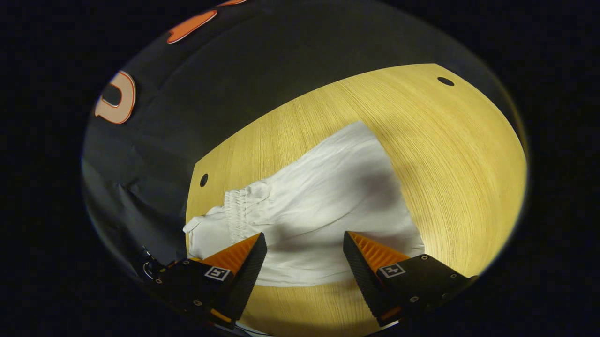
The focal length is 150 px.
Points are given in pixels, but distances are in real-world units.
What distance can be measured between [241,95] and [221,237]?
41.5cm

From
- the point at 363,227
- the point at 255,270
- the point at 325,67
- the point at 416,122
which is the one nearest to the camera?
the point at 255,270

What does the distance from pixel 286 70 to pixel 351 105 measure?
0.621ft

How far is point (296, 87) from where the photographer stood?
36.0 centimetres

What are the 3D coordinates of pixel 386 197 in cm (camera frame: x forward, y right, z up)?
(15.1, 9.8, -3.3)

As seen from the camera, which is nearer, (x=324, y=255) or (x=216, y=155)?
(x=324, y=255)

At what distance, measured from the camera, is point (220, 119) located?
0.391 meters

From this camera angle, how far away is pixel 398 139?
216 millimetres

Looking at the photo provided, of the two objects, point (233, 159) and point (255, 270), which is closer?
point (255, 270)

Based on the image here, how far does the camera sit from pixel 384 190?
0.507 feet

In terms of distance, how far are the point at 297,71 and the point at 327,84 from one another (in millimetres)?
112

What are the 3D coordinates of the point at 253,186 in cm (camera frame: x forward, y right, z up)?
(27.3, -8.9, -3.1)

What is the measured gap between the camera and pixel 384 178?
0.525 feet

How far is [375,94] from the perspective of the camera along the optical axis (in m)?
0.278

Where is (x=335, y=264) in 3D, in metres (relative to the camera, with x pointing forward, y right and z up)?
(0.147, 0.042, -0.128)

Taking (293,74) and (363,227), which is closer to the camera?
(363,227)

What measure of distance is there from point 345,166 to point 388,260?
13.7 centimetres

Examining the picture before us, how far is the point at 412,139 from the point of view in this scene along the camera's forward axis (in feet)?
0.659

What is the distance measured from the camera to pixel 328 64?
0.288 meters

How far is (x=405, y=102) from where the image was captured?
23.0 centimetres

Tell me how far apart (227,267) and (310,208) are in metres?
0.127

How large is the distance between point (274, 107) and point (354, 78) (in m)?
0.266

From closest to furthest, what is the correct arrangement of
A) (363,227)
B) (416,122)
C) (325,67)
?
(363,227)
(416,122)
(325,67)
